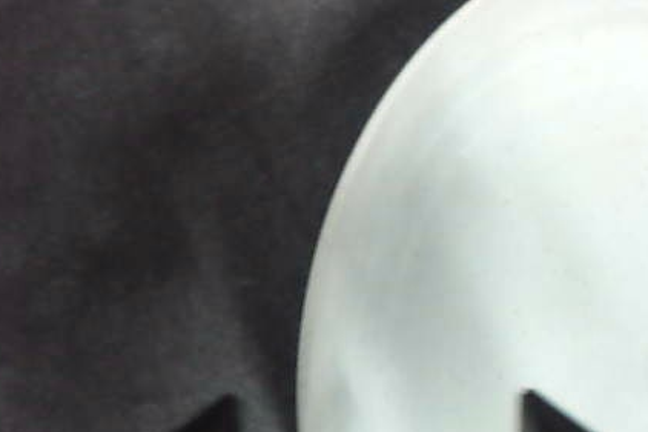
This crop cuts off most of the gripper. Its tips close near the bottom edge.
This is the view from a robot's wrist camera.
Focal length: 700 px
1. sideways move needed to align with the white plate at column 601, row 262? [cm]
About 5.9 cm to the right, I think.
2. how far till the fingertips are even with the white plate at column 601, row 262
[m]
Roughly 0.071 m ahead of the tips.
